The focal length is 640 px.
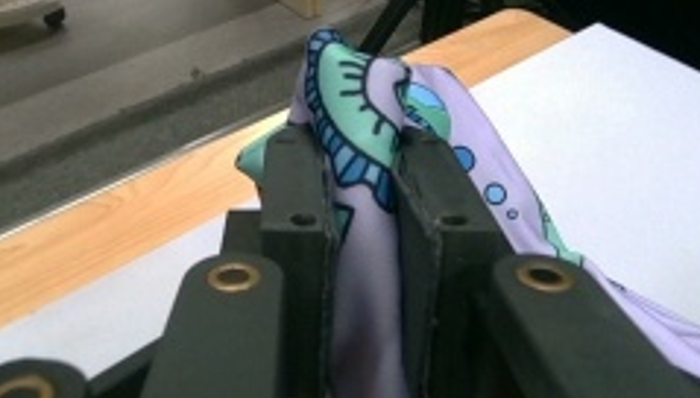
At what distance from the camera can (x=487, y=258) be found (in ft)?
0.269

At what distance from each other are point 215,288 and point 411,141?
0.047m

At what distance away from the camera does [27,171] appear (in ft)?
4.455

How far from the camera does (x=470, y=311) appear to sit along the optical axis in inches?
3.27

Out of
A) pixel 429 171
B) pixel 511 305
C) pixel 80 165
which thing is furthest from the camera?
pixel 80 165

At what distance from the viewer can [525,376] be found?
0.067 meters

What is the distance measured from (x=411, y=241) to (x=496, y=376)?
2.0 centimetres

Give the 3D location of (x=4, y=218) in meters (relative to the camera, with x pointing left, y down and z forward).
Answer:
(0.717, 0.041, 1.263)

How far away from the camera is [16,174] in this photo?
1.352 m

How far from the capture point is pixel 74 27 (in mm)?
1768

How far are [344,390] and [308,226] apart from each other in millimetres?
30

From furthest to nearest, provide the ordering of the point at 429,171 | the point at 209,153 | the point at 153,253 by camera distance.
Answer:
1. the point at 209,153
2. the point at 153,253
3. the point at 429,171

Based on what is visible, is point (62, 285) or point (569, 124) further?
point (569, 124)

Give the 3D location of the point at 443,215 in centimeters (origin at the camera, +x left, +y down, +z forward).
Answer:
(-1.2, 0.2, 8.3)

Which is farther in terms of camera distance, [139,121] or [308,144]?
[139,121]

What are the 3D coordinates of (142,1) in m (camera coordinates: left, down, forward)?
(0.647, -0.615, 1.884)

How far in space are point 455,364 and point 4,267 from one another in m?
0.456

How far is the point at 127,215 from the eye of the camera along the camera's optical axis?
49.4 cm

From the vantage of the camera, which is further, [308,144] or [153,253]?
[153,253]

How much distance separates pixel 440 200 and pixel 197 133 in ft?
4.714

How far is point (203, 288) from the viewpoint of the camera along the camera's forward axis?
0.232 feet

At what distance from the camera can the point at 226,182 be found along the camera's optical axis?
52.3 centimetres

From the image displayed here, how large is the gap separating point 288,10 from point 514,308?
1.894 metres
